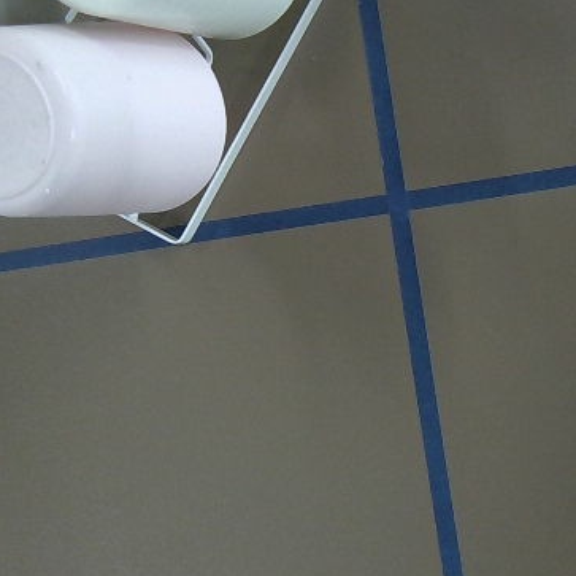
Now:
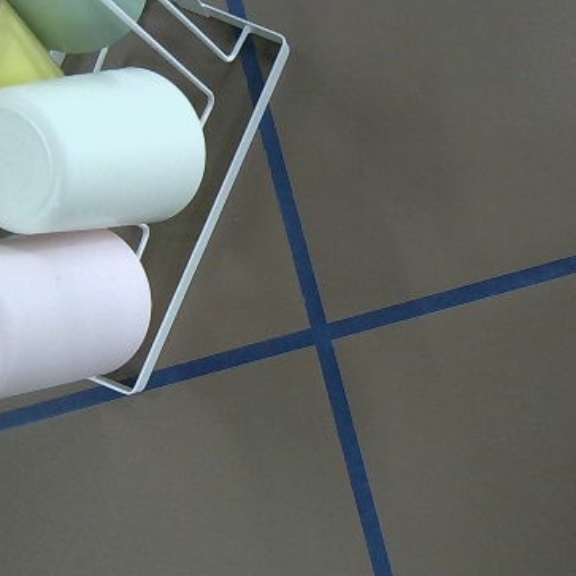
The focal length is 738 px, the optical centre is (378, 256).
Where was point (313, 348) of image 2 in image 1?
[386, 217]
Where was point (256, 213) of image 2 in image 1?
[337, 54]
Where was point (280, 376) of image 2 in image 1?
[345, 244]
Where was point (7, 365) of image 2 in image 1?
[65, 173]
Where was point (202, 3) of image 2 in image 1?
out of view
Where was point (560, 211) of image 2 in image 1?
out of view
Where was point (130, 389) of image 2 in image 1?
[176, 239]
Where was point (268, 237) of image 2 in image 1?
[349, 83]
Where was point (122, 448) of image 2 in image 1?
[160, 303]
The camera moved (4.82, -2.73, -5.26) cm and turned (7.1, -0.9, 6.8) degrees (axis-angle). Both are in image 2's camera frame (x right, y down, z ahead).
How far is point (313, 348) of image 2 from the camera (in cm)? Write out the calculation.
In image 1: (386, 217)
Lens distortion: small
Corrected for the turn = (386, 217) rotated by (-7.1, 0.9, -6.8) degrees = (398, 307)
Shift in x = 398 - 313 = 85 px
Pixels from centre = 398 - 378 = 20 px
Depth = (focal length * move right - pixels from centre * move ahead) / shift = (738 * 4.82 - 20 * (-5.26)) / 85 = (3557.16 - (-105.2)) / 85 = 3662.36 / 85 = 43.1 cm
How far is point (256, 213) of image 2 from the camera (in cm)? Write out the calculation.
In image 1: (337, 54)
Lens distortion: small
Corrected for the turn = (337, 54) rotated by (-7.1, 0.9, -6.8) degrees = (332, 155)
Shift in x = 332 - 256 = 76 px
Pixels from centre = 332 - 378 = -46 px
Depth = (focal length * move right - pixels from centre * move ahead) / shift = (738 * 4.82 - (-46) * (-5.26)) / 76 = (3557.16 - 241.96) / 76 = 3315.2 / 76 = 43.6 cm
